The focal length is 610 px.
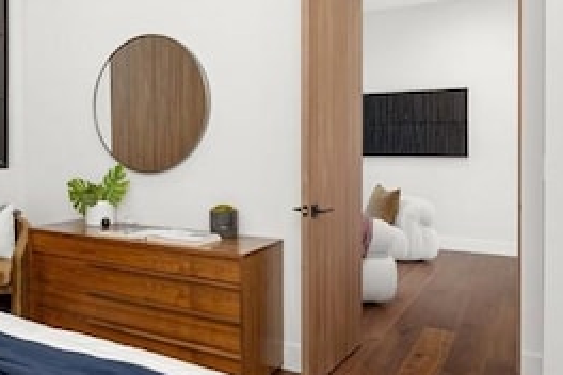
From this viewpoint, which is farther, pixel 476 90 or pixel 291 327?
pixel 476 90

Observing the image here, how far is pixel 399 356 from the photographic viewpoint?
370cm

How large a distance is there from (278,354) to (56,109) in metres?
2.16

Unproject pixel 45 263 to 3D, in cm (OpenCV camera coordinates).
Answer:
(-137, 45, 337)

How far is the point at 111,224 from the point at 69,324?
2.15ft

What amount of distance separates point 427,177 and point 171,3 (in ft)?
15.6

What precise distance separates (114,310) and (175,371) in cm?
162

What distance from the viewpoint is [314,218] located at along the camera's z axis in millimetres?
3024

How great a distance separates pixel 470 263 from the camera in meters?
6.61

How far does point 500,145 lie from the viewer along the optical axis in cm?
733

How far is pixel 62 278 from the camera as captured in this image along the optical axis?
331 centimetres

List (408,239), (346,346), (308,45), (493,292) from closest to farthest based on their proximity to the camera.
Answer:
1. (308,45)
2. (346,346)
3. (493,292)
4. (408,239)

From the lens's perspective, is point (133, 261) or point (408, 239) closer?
point (133, 261)

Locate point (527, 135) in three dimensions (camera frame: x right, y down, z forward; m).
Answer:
(1.16, -0.27, 3.42)

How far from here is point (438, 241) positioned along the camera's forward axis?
7.15 meters

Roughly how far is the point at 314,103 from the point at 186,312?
1.19 meters

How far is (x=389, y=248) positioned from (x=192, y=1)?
112 inches

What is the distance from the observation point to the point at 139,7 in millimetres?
3671

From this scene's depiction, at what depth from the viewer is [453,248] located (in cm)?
750

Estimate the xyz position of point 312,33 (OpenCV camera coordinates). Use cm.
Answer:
(12, -73, 296)

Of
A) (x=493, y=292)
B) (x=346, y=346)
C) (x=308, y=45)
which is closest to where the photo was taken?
(x=308, y=45)

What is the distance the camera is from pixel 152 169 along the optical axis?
3692mm
